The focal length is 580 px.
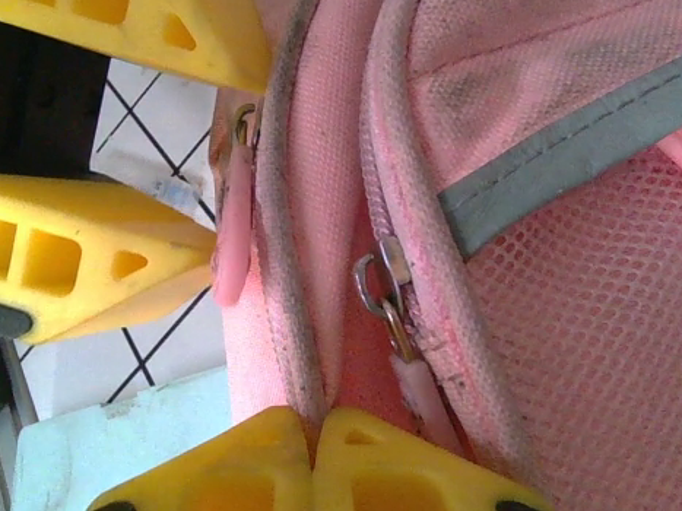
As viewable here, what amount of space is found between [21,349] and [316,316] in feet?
1.432

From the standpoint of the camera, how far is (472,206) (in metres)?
0.097

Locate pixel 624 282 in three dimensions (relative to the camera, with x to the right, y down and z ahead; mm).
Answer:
(53, 5, 111)

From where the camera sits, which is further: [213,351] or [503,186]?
[213,351]

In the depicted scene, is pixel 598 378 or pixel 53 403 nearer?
pixel 598 378

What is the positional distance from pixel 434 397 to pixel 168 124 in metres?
0.401

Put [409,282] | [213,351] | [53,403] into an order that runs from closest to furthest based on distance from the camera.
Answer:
1. [409,282]
2. [213,351]
3. [53,403]

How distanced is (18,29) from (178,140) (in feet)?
0.989

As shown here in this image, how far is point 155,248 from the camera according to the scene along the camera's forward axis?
0.099 m

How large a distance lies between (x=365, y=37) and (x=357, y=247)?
0.137 feet

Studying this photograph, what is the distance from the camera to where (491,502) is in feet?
0.212

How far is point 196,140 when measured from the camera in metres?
0.416

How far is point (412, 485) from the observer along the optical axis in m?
0.073

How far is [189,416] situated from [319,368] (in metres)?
0.247

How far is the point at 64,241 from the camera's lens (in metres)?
0.104

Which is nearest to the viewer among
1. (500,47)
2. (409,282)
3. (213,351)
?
(409,282)

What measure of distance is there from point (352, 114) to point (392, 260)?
0.028 metres

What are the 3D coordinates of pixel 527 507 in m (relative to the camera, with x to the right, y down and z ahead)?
(0.020, 0.027, 0.064)

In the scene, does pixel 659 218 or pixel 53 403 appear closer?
pixel 659 218

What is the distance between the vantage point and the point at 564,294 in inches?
4.25

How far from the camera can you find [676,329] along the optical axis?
110 mm

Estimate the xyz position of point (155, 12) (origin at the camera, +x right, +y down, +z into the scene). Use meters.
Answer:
(-0.031, -0.040, 0.091)

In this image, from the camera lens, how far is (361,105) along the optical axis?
4.10 inches
